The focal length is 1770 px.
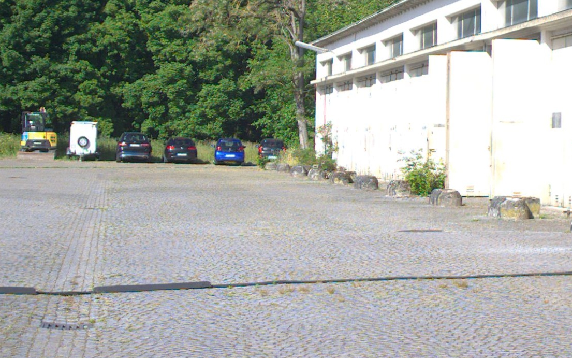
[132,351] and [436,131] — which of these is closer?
[132,351]

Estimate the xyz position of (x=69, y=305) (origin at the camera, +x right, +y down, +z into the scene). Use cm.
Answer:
(-203, 119, 1677)

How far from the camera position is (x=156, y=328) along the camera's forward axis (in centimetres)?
1482

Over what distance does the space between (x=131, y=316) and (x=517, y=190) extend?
23.1m

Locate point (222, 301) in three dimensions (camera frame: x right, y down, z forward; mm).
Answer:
(-603, 1160, 16998)

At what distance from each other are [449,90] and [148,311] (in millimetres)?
30548

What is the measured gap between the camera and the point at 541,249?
2328 centimetres

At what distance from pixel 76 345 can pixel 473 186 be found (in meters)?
30.3

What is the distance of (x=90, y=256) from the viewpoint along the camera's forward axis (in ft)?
76.7

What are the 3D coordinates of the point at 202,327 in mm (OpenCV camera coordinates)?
(-692, 1224, 14743)

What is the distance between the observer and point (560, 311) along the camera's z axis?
50.8ft

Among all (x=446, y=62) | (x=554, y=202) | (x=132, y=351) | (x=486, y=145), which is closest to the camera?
(x=132, y=351)

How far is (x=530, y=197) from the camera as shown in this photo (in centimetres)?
3811

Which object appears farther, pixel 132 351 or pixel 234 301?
pixel 234 301

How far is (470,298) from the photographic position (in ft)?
54.8

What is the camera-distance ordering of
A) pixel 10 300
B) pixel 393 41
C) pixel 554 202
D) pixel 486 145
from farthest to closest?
pixel 393 41, pixel 486 145, pixel 554 202, pixel 10 300

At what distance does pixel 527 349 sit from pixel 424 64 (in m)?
43.1

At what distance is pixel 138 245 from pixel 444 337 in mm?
11861

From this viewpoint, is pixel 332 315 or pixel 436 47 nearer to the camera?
pixel 332 315

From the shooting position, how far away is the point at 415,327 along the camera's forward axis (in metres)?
14.5

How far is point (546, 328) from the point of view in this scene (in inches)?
559

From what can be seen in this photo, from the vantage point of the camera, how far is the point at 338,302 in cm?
1664

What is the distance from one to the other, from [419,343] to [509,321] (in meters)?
1.64
